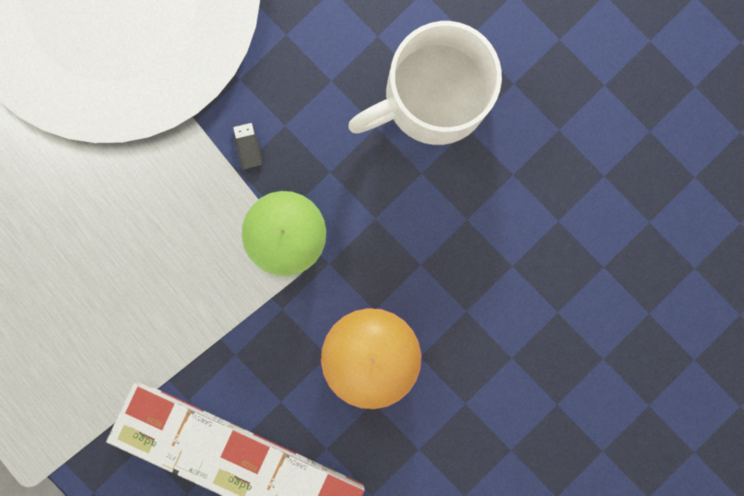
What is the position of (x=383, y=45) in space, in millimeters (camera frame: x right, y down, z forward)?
(9, -157, 1150)

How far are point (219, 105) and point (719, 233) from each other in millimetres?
398

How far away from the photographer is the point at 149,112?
112.5cm

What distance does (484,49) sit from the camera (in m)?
1.082

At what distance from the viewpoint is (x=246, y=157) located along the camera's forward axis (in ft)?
3.719

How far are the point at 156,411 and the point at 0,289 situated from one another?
158mm

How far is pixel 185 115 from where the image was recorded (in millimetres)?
1120

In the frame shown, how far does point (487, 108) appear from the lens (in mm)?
1066

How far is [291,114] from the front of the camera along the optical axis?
114.6 cm

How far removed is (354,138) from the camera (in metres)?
1.146

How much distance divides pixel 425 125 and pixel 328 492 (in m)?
0.278

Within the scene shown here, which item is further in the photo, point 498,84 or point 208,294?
point 208,294

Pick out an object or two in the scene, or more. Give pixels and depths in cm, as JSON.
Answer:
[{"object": "box", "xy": [218, 451], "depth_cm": 109.1}]

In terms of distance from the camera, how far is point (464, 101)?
3.758 feet

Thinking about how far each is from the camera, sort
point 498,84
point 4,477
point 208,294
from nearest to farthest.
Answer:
1. point 498,84
2. point 208,294
3. point 4,477

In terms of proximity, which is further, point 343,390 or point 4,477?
point 4,477

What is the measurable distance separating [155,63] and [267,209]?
153 mm

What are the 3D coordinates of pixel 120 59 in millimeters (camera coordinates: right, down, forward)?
(-192, -144, 1139)
